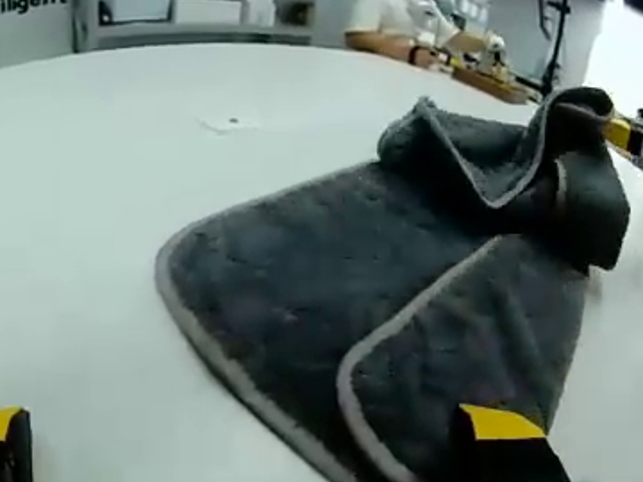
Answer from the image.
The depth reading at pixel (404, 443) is 0.124 metres.
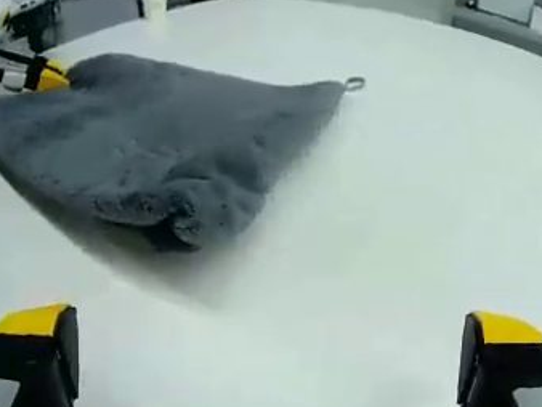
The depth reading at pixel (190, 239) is 0.161 metres.
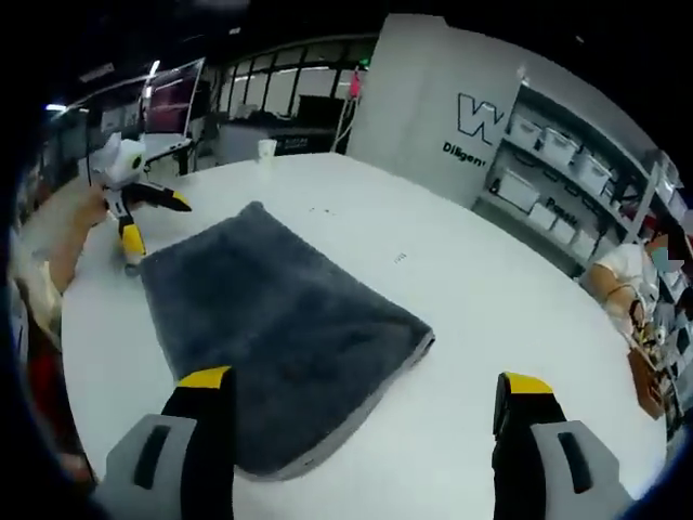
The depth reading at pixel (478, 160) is 1.980 metres.
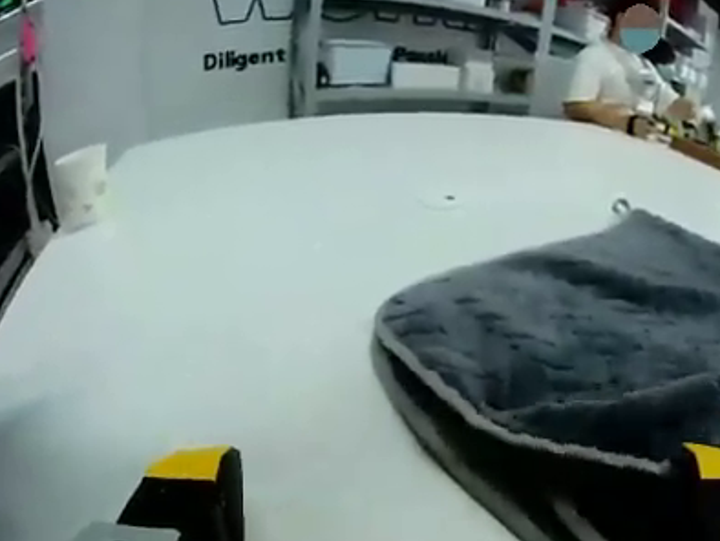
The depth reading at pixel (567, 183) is 0.478 metres.
